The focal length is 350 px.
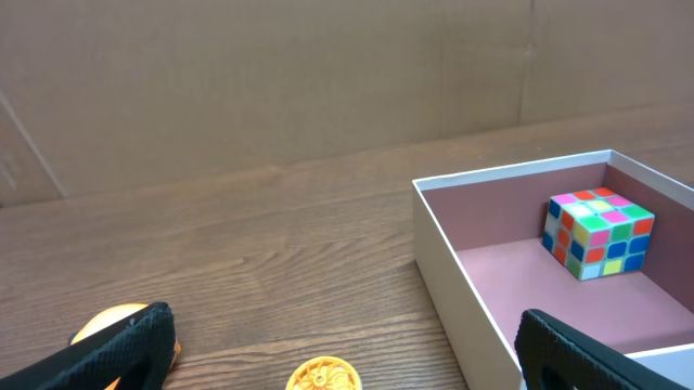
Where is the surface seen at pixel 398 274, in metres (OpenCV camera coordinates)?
(0.049, 0.077, 0.346)

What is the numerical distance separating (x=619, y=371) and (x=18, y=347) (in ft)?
1.49

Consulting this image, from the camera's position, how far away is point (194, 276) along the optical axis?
0.38 meters

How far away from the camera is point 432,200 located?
0.32 meters

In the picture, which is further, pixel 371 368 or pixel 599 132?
pixel 599 132

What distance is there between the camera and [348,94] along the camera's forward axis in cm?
56.7

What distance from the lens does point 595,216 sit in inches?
11.54

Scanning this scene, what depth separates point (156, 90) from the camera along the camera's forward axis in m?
0.53

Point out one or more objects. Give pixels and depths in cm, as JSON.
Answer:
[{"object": "brown cardboard wall", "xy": [271, 75], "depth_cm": 53.7}]

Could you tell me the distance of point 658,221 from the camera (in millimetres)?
284

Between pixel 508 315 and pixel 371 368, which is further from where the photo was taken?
pixel 508 315

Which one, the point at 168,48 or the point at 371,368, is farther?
the point at 168,48

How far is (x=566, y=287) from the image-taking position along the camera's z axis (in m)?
0.30

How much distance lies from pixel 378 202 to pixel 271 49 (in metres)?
0.28

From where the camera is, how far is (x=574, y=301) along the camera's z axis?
0.950 ft

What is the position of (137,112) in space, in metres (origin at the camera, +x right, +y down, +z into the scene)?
(-0.326, -0.130, 0.540)

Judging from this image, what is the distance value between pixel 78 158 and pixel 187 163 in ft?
0.55

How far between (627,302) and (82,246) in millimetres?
605
